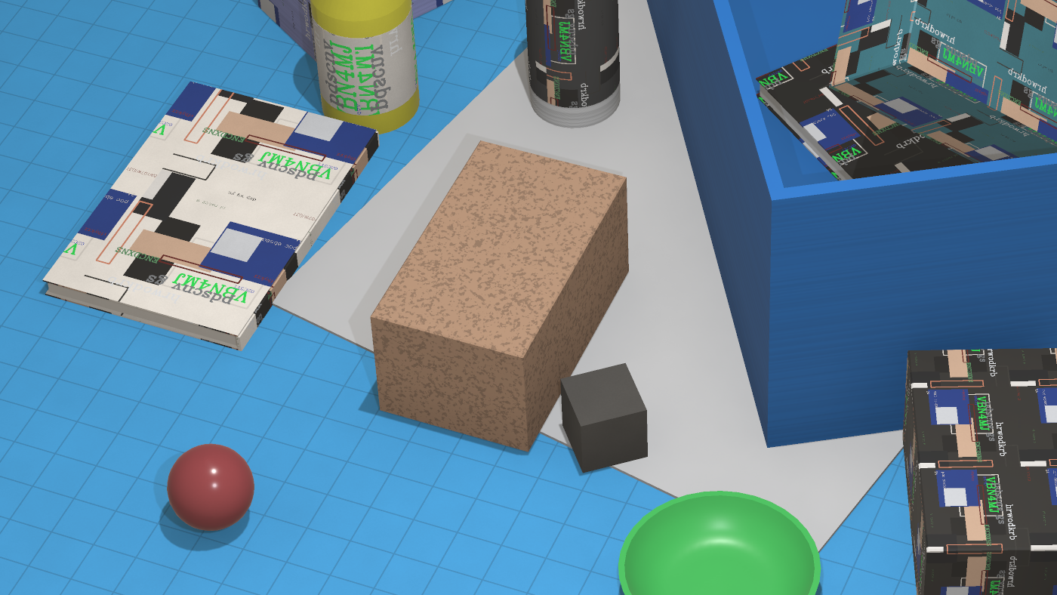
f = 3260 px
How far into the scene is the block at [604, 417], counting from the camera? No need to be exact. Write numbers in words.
one hundred sixty-one centimetres
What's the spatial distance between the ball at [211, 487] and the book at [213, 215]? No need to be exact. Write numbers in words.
twenty-two centimetres
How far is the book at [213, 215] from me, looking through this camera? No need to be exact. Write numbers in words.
one hundred seventy-six centimetres
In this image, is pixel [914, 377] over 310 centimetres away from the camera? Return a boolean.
false
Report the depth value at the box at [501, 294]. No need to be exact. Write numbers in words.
one hundred sixty-two centimetres
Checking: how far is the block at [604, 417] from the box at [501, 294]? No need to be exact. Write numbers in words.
eight centimetres
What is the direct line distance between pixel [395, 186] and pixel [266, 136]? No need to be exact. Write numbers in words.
eight centimetres
